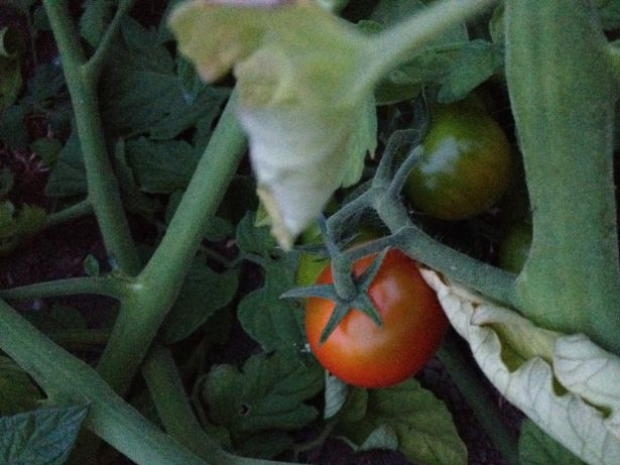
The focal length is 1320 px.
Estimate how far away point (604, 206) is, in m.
0.27
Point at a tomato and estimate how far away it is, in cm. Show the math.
Position in the image: (386, 340)
Edge pixels: (323, 364), (432, 292)
Apparent span = sqrt((432 - 323)^2 + (364 - 292)^2) = 131 px
Actual span ≈ 3.4 cm
Depth = focal length * actual span / apparent span = 1320 * 3.4 / 131 = 34.3 cm
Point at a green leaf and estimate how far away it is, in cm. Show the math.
Position in the image: (267, 299)
Edge pixels: (250, 215), (280, 349)
Apparent span = sqrt((280 - 250)^2 + (349 - 215)^2) = 137 px
Actual span ≈ 4.0 cm
Depth = focal length * actual span / apparent span = 1320 * 4.0 / 137 = 38.5 cm
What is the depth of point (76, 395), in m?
0.33
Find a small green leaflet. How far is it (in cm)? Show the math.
Position in the image: (406, 426)
Edge pixels: (347, 400), (467, 452)
Apparent span = sqrt((467 - 347)^2 + (452 - 400)^2) = 131 px
Actual span ≈ 3.8 cm
Depth = focal length * actual span / apparent span = 1320 * 3.8 / 131 = 38.3 cm
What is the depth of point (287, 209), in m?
0.21
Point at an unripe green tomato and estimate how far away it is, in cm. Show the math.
Position in the image: (461, 164)
Edge pixels: (439, 218), (482, 111)
Apparent span = sqrt((482 - 439)^2 + (218 - 111)^2) = 115 px
Actual span ≈ 3.1 cm
Depth = focal length * actual span / apparent span = 1320 * 3.1 / 115 = 35.6 cm
